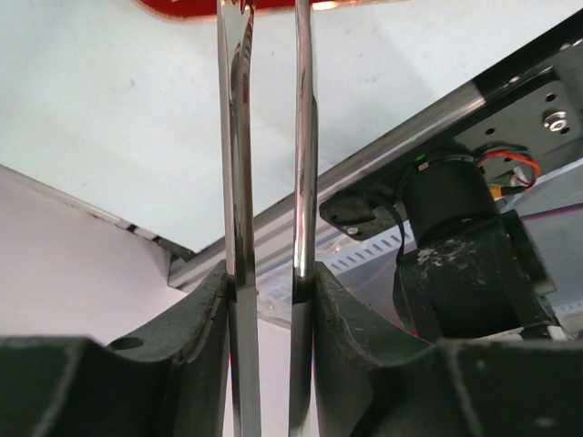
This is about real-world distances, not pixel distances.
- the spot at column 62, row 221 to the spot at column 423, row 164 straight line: 34.4 cm
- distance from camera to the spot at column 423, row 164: 30.0 cm
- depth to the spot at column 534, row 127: 29.3 cm
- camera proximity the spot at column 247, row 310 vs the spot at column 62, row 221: The spot at column 247, row 310
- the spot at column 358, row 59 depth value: 24.4 cm
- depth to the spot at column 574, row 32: 24.2 cm
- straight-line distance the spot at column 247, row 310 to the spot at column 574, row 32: 26.4 cm
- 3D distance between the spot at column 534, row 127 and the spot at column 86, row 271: 41.2 cm
